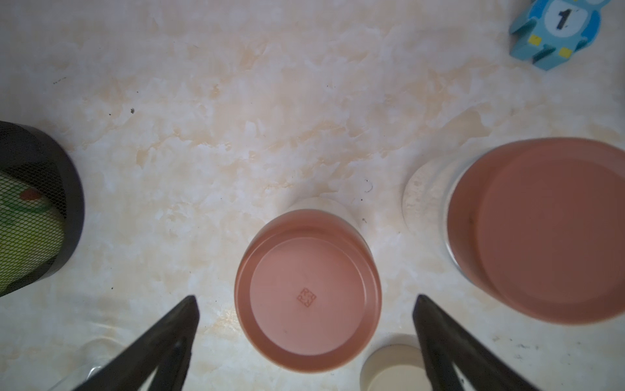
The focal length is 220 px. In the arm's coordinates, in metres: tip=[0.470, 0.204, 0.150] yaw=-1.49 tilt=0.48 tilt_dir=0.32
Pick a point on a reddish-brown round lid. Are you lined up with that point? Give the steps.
Reddish-brown round lid: pixel (537, 217)
Going straight down, the gripper lands at: (311, 290)
Gap right in the picture ≈ 0.106 m
Gap up in the picture ≈ 0.039 m
Picture right, in the arm's axes = (cos(yaw), sin(yaw)) = (cos(-1.49), sin(-1.49)) = (0.081, -0.997)
Picture up, in the arm's axes = (-sin(yaw), cos(yaw)) = (0.997, 0.081)
Move = gap right × picture right + gap up × picture up = 0.106 × (0.081, -0.997) + 0.039 × (0.997, 0.081) = (0.047, -0.103) m
Goal = tip + move = (0.470, 0.204) + (0.047, -0.103) = (0.517, 0.101) m
Length of the move = √(0.047² + (-0.103)²) = 0.113 m
Lined up (within 0.02 m)? 0.113 ≥ 0.02, so no
